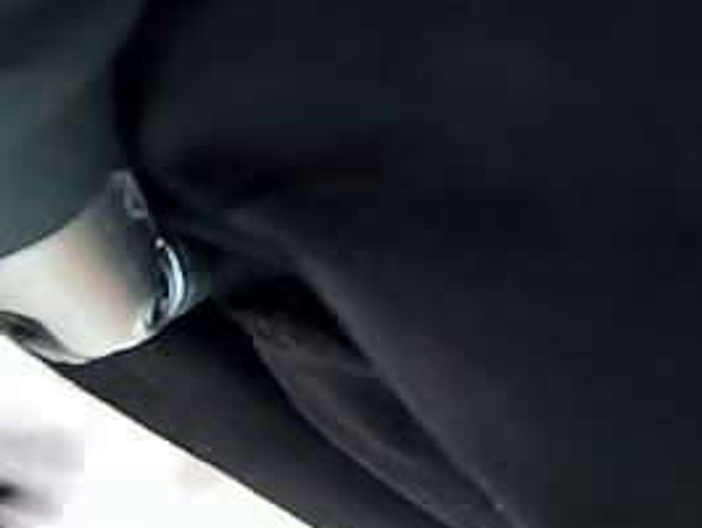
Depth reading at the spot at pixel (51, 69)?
roughly 6.1 cm

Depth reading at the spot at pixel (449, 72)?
roughly 6.7 cm

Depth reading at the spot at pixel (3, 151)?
roughly 6.4 cm

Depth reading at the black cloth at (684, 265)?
roughly 6.7 cm

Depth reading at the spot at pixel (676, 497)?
roughly 6.9 cm

